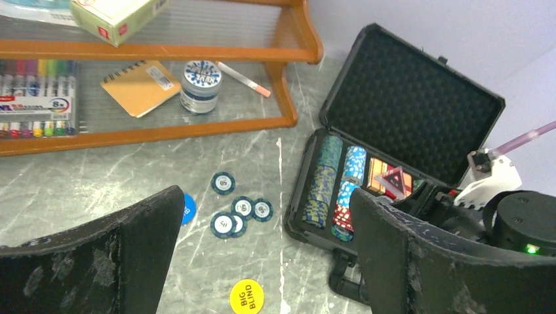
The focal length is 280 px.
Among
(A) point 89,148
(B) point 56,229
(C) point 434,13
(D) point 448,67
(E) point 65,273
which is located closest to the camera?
(E) point 65,273

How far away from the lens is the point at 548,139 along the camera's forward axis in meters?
0.69

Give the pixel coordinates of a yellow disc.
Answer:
(246, 296)

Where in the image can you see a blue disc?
(188, 208)

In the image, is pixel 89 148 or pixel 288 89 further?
pixel 288 89

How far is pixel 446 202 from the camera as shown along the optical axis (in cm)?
32.6

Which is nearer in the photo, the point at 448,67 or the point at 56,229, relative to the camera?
the point at 56,229

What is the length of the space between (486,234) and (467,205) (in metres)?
0.04

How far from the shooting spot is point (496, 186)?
310 mm

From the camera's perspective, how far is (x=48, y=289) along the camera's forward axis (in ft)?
0.20

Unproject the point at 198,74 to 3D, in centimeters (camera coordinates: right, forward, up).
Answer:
(-12.4, 44.8, 13.4)

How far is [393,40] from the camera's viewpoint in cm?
52.9

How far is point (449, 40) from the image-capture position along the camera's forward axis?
0.69 metres

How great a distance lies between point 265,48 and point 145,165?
0.26 m

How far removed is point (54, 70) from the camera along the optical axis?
1.400 feet

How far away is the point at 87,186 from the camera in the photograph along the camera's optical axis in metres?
0.40

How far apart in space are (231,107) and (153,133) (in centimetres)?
15.6

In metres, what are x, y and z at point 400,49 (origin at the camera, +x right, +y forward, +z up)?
(0.236, 0.536, 0.209)

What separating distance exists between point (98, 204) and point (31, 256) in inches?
15.72
